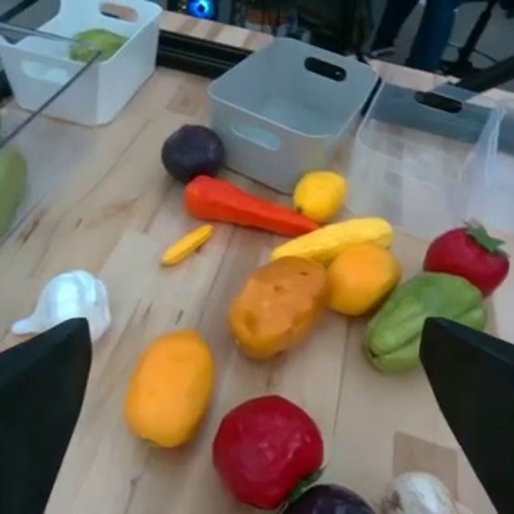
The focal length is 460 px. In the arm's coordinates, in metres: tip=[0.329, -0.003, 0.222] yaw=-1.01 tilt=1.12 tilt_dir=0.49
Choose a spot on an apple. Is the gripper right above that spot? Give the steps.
Apple: pixel (267, 450)
Where the gripper would land: below the image
Offset right in the image ≈ 0.042 m
Offset up in the image ≈ 0.043 m
Image right, in the arm's axes = (cos(yaw), sin(yaw)) = (cos(-1.01), sin(-1.01)) = (0.532, -0.847)
Image up, in the arm's axes = (-sin(yaw), cos(yaw)) = (0.847, 0.532)
Move = offset right × image right + offset up × image up = 0.042 × (0.532, -0.847) + 0.043 × (0.847, 0.532) = (0.059, -0.013) m
Goal = tip + move = (0.329, -0.003) + (0.059, -0.013) = (0.388, -0.016) m
Distance to move = √(0.059² + (-0.013)²) = 0.060 m
Lined up (within 0.02 m)? 0.060 ≥ 0.02, so no
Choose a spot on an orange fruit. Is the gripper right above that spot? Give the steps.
Orange fruit: pixel (170, 386)
Where the gripper would land: below the image
Offset right in the image ≈ -0.015 m
Offset up in the image ≈ 0.084 m
Image right, in the arm's axes = (cos(yaw), sin(yaw)) = (cos(-1.01), sin(-1.01)) = (0.532, -0.847)
Image up, in the arm's axes = (-sin(yaw), cos(yaw)) = (0.847, 0.532)
Move = offset right × image right + offset up × image up = -0.015 × (0.532, -0.847) + 0.084 × (0.847, 0.532) = (0.063, 0.057) m
Goal = tip + move = (0.329, -0.003) + (0.063, 0.057) = (0.392, 0.054) m
Distance to move = √(0.063² + 0.057²) = 0.085 m
Lined up (within 0.02 m)? 0.085 ≥ 0.02, so no
